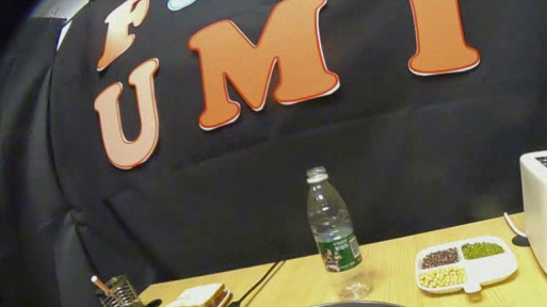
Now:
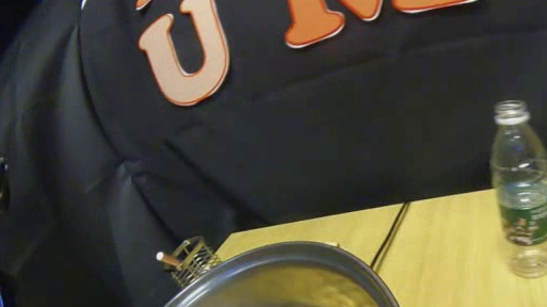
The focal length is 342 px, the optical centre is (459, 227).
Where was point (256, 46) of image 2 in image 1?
[179, 123]
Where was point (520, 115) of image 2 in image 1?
[322, 175]
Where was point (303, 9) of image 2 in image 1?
[213, 96]
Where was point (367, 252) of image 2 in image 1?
[244, 290]
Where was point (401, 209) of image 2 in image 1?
[274, 265]
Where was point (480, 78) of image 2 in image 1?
[337, 156]
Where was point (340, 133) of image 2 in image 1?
[234, 202]
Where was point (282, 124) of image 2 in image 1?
[193, 192]
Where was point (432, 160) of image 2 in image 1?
[302, 226]
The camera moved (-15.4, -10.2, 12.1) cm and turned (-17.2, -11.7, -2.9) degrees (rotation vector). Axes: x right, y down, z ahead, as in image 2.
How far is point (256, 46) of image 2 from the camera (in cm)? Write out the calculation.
Same point in image 1: (179, 123)
Lens distortion: too large to triangulate
Depth ≈ 47.8 cm
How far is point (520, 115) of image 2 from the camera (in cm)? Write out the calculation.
Same point in image 1: (322, 175)
Lens distortion: too large to triangulate
Depth ≈ 30.4 cm
